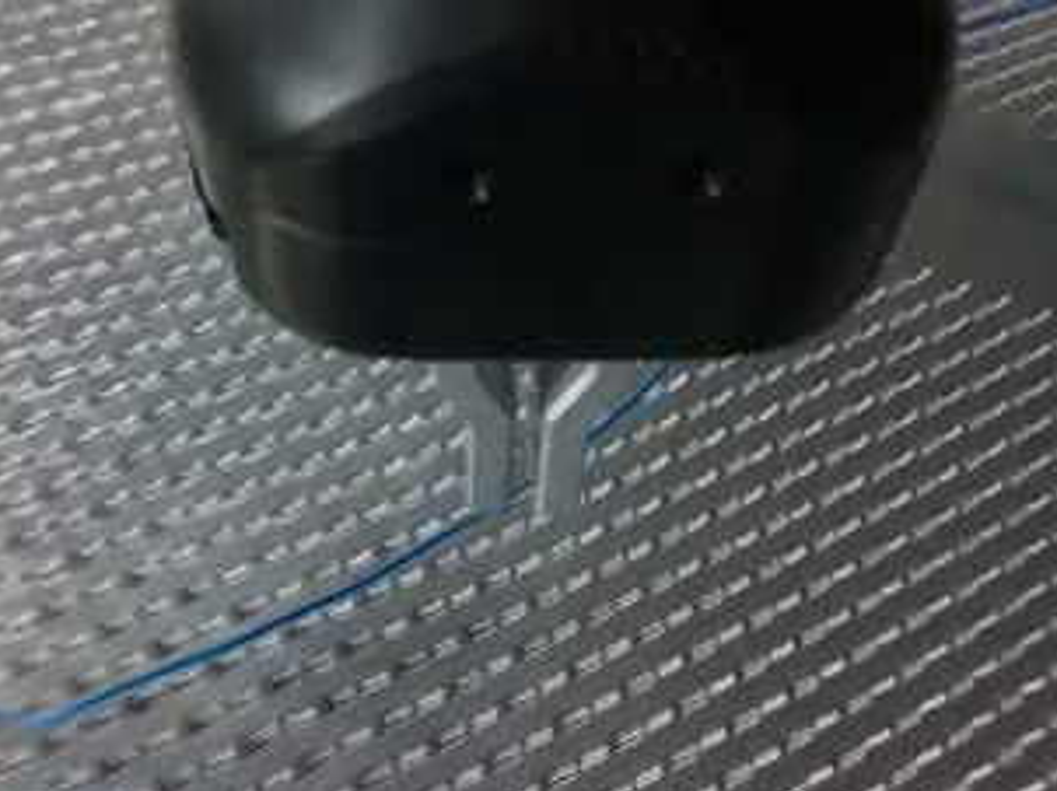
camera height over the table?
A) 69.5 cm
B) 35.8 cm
B)
